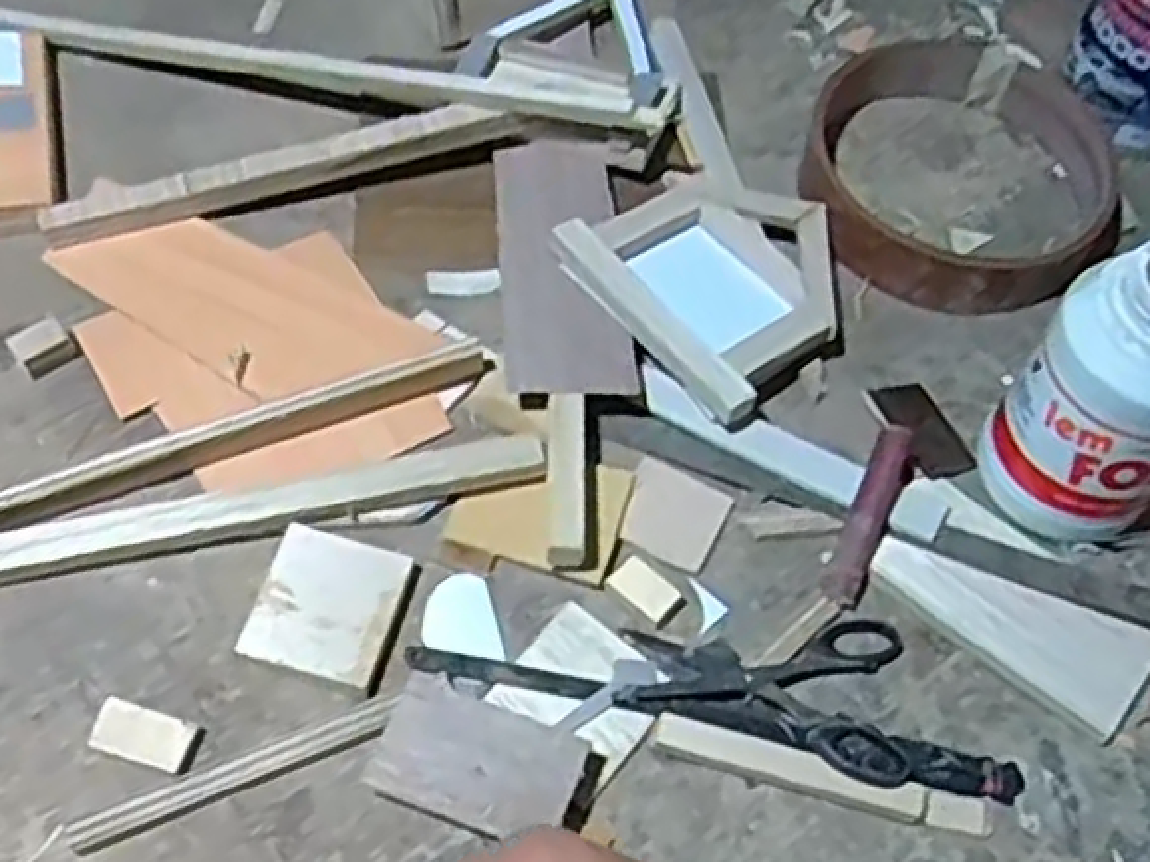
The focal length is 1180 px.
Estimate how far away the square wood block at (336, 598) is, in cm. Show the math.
Edge pixels: (261, 584), (394, 630)
Actual size: about 7.2 cm
Apparent size = sqrt((394 - 261)^2 + (630 - 584)^2) = 141 px
Distance from the camera = focal length * actual size / apparent size = 1180 * 7.2 / 141 = 60.3 cm
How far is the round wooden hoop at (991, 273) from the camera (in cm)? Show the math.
Edge pixels: (798, 175), (1119, 175)
Actual size: about 20.7 cm
Apparent size = 1119 - 798 = 321 px
Distance from the camera = focal length * actual size / apparent size = 1180 * 20.7 / 321 = 76.1 cm
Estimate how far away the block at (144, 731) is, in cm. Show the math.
Edge pixels: (95, 719), (194, 752)
Actual size: about 5.0 cm
Apparent size = sqrt((194 - 95)^2 + (752 - 719)^2) = 104 px
Distance from the camera = focal length * actual size / apparent size = 1180 * 5.0 / 104 = 56.7 cm
